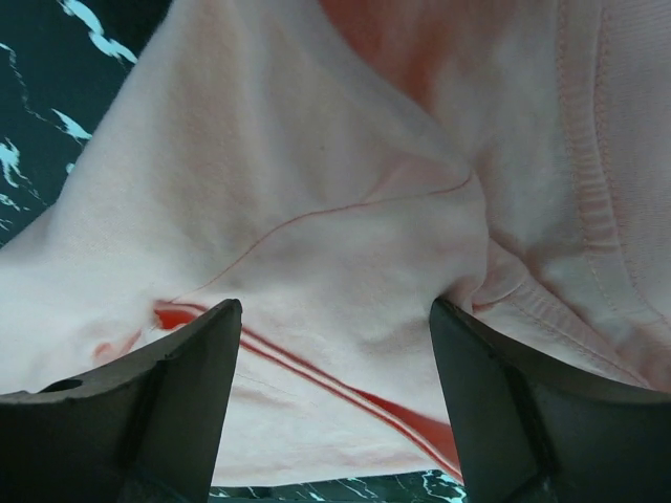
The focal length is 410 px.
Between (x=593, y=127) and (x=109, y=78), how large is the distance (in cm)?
14.1

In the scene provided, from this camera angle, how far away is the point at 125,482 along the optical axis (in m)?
0.071

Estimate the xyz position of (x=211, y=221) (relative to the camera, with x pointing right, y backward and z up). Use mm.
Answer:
(-45, -144, 12)

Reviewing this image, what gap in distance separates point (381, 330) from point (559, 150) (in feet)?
0.275

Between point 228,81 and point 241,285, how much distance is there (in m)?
0.075

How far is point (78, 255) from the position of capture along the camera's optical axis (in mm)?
160

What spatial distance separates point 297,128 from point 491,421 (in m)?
0.092

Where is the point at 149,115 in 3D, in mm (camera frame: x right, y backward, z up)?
(-58, -124, 43)

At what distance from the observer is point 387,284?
0.142 metres

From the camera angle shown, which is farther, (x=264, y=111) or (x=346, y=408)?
(x=346, y=408)

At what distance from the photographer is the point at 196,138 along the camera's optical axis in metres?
0.127

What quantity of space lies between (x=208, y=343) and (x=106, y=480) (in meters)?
0.048

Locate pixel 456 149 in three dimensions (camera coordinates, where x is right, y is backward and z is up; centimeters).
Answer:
(3.3, -11.5, 3.0)

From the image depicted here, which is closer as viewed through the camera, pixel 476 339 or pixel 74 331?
pixel 476 339

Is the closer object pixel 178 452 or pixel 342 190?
pixel 178 452

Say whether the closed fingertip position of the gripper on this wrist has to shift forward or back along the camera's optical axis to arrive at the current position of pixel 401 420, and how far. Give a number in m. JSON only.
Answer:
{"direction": "forward", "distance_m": 0.039}

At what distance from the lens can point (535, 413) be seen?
7.2 centimetres

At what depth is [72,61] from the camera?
0.128 meters

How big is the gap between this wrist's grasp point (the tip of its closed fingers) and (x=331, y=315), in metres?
0.006

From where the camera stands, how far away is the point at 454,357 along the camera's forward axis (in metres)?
0.121

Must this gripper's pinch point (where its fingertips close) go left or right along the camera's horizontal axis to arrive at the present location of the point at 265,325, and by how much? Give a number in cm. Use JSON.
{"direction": "left", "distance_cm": 2.9}

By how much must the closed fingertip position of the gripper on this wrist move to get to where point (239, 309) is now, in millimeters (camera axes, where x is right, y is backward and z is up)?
(-35, 0, 0)

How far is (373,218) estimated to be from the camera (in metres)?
0.129

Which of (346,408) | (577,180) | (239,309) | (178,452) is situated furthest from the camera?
(346,408)

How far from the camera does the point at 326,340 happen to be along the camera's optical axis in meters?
0.164

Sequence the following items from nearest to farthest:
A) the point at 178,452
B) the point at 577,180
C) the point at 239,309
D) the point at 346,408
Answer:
the point at 178,452 → the point at 577,180 → the point at 239,309 → the point at 346,408
